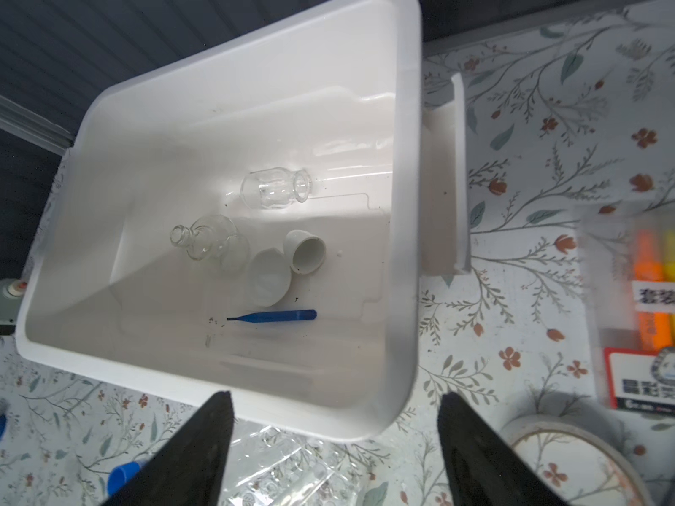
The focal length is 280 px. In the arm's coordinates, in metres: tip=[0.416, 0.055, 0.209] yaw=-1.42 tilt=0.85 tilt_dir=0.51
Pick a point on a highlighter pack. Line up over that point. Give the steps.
Highlighter pack: at (668, 260)
Spot straight below the gripper: (358, 395)
Error right in the picture ≈ 0.194 m
Error up in the picture ≈ 0.073 m
Picture right, in the arm's axes = (cos(yaw), sin(yaw)) = (cos(-1.42), sin(-1.42)) = (0.150, -0.989)
Picture up, in the arm's axes = (-sin(yaw), cos(yaw)) = (0.989, 0.150)
Move = error right × picture right + error up × picture up = 0.194 × (0.150, -0.989) + 0.073 × (0.989, 0.150) = (0.101, -0.181) m
Target = tip + move = (0.416, 0.055) + (0.101, -0.181) = (0.517, -0.126) m
Distance to move = √(0.101² + (-0.181)²) = 0.207 m
Lined up already (within 0.02 m)? 0.207 ≥ 0.02, so no
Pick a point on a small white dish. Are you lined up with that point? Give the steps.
Small white dish: at (268, 269)
Spot straight below the gripper: (358, 395)
Error right in the picture ≈ -0.154 m
Error up in the picture ≈ 0.100 m
Picture right, in the arm's axes = (cos(yaw), sin(yaw)) = (cos(-1.42), sin(-1.42)) = (0.150, -0.989)
Picture up, in the arm's axes = (-sin(yaw), cos(yaw)) = (0.989, 0.150)
Move = error right × picture right + error up × picture up = -0.154 × (0.150, -0.989) + 0.100 × (0.989, 0.150) = (0.076, 0.167) m
Target = tip + move = (0.416, 0.055) + (0.076, 0.167) = (0.492, 0.222) m
Distance to move = √(0.076² + 0.167²) = 0.183 m
Lined up (within 0.02 m)? 0.183 ≥ 0.02, so no
